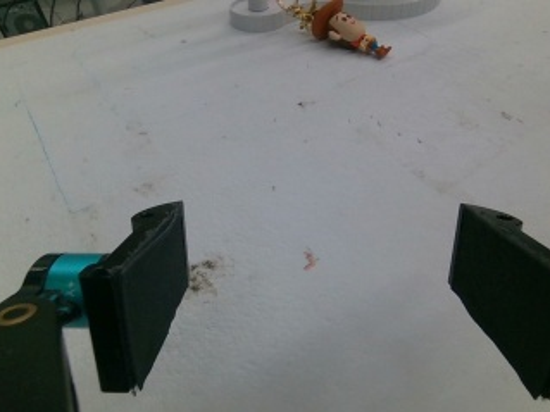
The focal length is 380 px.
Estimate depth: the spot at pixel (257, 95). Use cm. 30 cm
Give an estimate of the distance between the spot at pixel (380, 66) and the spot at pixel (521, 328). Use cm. 29 cm
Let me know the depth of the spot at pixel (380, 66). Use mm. 326 mm
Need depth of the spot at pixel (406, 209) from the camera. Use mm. 208 mm
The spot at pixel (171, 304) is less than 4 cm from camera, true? nope
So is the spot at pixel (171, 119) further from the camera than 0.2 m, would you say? yep
